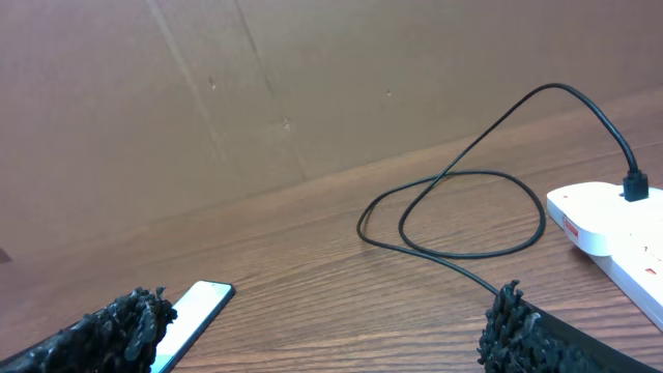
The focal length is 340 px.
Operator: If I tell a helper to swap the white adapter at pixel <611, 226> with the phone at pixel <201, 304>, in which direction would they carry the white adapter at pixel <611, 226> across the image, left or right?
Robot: left
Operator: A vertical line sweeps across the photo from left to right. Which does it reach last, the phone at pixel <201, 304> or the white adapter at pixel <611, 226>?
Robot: the white adapter
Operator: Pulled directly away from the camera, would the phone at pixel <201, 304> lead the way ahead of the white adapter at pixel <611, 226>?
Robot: yes
